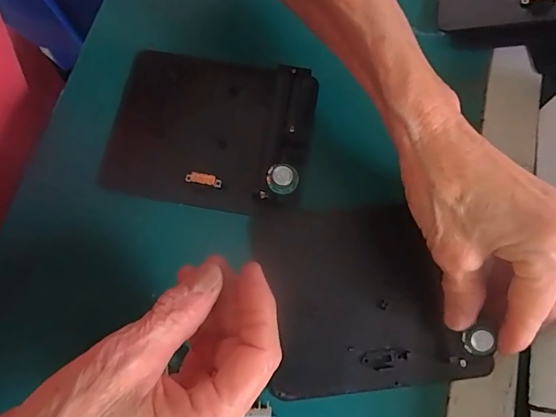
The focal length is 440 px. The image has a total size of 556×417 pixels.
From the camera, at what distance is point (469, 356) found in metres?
0.253

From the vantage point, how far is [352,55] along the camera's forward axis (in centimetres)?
24.9

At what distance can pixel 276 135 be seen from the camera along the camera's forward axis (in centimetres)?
29.7

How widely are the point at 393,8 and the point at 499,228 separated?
0.423ft

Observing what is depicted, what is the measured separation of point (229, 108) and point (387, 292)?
16.4cm

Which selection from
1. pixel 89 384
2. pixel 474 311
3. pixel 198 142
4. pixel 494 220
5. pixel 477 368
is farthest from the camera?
pixel 198 142

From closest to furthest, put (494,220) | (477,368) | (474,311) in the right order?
(494,220)
(474,311)
(477,368)

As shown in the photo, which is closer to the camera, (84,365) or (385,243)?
(84,365)

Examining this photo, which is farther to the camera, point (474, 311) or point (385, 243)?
point (385, 243)

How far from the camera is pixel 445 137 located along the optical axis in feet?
0.707

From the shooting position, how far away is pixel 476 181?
0.675 feet

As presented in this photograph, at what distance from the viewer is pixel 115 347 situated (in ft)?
0.576

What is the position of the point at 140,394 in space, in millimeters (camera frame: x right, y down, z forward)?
(-55, 74, 175)

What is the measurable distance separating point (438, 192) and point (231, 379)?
0.127 meters

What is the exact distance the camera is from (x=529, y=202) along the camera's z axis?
20.0 cm

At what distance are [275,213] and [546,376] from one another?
7.42 inches

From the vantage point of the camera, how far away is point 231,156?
0.300 m

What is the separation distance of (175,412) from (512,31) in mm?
322

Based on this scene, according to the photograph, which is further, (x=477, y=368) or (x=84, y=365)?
(x=477, y=368)

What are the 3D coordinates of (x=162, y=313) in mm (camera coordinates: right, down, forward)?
(-50, 45, 191)

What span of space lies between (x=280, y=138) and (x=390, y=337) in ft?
0.473

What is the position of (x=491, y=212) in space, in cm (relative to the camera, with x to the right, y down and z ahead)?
(9.8, 0.2, 20.2)

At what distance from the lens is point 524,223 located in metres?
0.196
